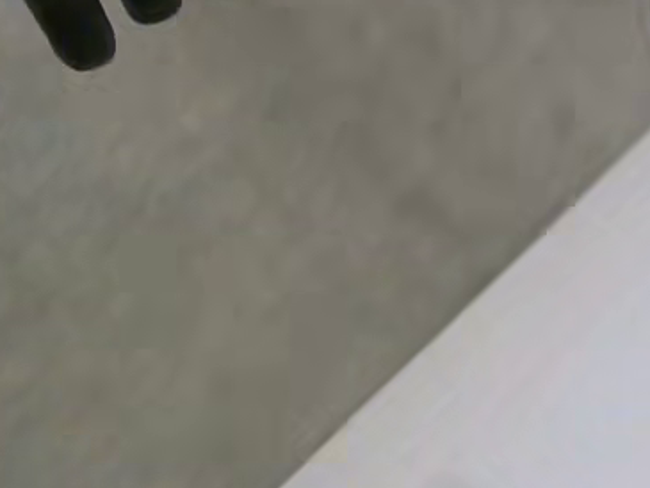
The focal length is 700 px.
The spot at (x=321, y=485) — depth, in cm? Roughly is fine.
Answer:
57 cm
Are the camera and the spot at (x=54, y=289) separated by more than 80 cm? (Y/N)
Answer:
N
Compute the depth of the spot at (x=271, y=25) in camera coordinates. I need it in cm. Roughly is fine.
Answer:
61 cm
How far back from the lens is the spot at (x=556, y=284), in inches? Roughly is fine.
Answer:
23 in
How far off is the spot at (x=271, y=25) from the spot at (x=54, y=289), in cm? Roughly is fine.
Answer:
29 cm
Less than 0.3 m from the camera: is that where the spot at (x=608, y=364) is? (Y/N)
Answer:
N
